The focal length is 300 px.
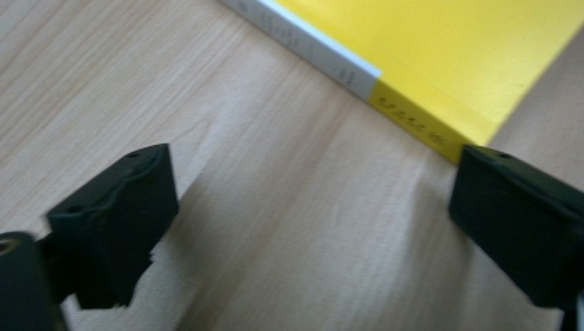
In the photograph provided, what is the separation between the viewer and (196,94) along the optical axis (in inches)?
4.46

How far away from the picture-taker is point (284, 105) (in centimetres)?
11.2

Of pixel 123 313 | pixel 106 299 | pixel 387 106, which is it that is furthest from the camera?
pixel 387 106

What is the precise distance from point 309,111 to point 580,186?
0.316 ft

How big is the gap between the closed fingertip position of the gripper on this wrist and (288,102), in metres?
0.032

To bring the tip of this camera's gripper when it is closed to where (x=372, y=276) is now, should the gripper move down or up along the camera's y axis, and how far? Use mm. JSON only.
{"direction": "down", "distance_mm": 27}

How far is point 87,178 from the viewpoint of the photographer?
10.0cm

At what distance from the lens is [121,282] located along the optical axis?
6.2cm

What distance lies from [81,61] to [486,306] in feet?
0.549

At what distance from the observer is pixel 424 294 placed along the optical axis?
8.8 centimetres

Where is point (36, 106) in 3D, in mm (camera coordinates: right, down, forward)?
(-95, -22, 110)

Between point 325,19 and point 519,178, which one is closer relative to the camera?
point 519,178

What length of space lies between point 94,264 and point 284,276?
0.167 ft

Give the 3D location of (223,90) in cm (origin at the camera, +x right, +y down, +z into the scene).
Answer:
(-2.6, -2.9, 11.4)

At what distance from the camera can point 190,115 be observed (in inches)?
4.33

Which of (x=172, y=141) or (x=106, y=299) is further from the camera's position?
(x=172, y=141)

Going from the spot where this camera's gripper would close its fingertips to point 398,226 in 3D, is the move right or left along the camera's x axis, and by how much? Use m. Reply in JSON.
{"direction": "right", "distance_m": 0.024}

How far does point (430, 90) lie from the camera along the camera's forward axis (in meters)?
0.098

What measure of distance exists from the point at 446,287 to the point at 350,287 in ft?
0.095

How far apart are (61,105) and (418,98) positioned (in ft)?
0.421

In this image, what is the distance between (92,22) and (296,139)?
0.103 meters

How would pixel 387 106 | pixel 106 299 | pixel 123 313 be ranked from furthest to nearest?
pixel 387 106, pixel 123 313, pixel 106 299

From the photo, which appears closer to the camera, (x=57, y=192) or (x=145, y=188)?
(x=145, y=188)

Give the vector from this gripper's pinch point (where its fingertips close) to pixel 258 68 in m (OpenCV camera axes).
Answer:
(-0.024, -0.045, 0.006)

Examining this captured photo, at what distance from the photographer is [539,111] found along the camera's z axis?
0.112 metres

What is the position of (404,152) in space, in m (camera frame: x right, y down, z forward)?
(0.040, -0.004, 0.105)

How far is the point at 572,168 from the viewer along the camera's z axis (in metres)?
0.103
